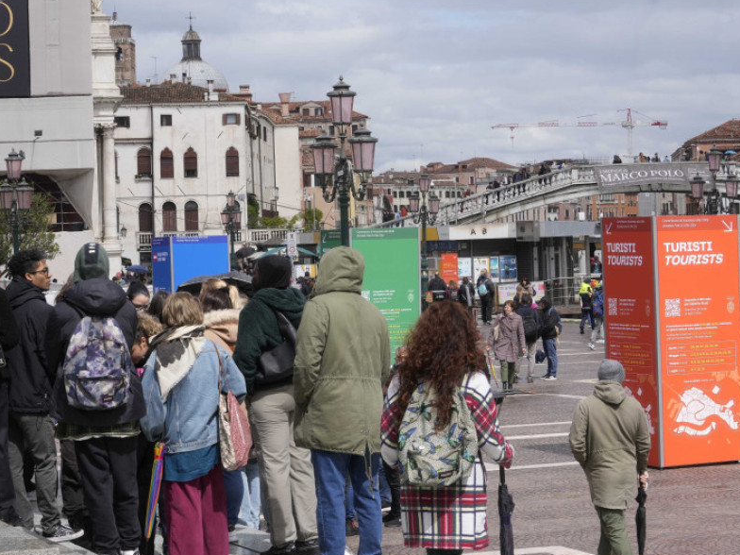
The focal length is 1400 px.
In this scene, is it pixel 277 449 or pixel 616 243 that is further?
pixel 616 243

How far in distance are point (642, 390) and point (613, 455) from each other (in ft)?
17.8

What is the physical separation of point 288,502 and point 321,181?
15986mm

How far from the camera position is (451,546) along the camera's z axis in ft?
20.5

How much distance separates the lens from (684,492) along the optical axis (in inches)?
474

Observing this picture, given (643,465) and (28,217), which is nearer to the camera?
(643,465)

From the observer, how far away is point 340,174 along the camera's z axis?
960 inches

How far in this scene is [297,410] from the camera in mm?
7759

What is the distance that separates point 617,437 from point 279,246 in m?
62.9

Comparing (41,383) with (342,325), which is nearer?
(342,325)

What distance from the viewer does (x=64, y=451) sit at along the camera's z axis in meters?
9.12

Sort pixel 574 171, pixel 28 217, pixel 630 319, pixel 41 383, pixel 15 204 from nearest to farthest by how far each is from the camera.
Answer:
pixel 41 383 < pixel 630 319 < pixel 15 204 < pixel 28 217 < pixel 574 171

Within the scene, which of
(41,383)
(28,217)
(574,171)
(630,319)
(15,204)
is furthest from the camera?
(574,171)

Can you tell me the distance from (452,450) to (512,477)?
6.95 metres

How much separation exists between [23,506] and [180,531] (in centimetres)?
177

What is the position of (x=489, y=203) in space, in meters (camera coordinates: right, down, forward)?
(5.87, -3.64, 68.71)

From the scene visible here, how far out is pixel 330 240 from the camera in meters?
18.0

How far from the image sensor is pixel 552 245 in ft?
186

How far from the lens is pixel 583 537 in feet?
32.9

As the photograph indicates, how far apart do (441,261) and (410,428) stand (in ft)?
128

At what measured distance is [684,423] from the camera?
13.5 metres

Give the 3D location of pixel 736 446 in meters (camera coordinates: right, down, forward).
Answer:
(3.61, 1.67, 13.71)

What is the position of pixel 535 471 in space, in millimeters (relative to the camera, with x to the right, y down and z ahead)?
(1583, 1854, 13347)
